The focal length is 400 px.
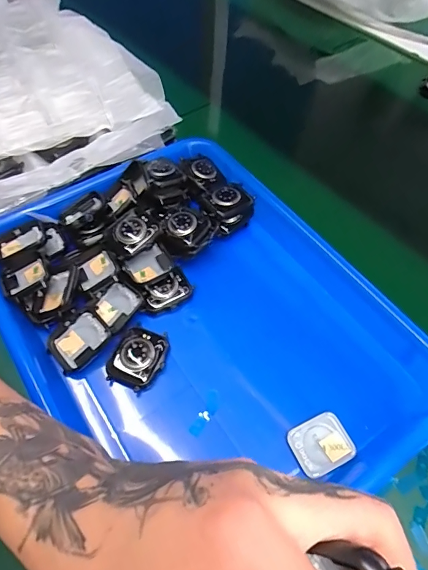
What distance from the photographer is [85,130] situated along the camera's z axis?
377 mm

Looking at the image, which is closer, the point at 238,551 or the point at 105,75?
the point at 238,551

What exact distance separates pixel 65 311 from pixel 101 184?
0.442 ft

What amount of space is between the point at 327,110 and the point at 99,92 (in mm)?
1773

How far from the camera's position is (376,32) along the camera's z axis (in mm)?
574

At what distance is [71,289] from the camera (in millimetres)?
310

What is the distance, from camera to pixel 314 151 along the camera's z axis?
6.915 feet

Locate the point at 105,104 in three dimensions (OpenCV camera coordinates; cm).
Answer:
(-10.2, -17.0, 38.1)

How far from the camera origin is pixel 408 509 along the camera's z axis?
25.7 cm

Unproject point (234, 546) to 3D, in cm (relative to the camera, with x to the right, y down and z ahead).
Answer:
(0.6, 7.8, 12.0)

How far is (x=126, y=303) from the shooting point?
0.325m

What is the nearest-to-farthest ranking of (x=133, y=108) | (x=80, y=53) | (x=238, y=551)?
(x=238, y=551)
(x=133, y=108)
(x=80, y=53)

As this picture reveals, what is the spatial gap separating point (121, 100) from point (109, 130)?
31mm

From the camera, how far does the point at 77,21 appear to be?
0.464m

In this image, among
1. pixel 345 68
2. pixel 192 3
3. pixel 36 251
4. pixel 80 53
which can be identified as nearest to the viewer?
pixel 36 251

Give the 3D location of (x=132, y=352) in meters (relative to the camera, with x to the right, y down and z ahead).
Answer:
(-0.060, 0.049, 0.297)

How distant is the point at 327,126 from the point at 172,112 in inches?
71.82

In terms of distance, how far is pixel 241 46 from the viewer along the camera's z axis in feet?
2.990

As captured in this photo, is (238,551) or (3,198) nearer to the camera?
(238,551)

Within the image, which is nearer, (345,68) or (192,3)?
(345,68)

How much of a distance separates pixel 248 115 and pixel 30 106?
36.98 inches

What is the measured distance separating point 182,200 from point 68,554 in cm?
29.0

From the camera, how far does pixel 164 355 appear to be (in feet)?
0.984
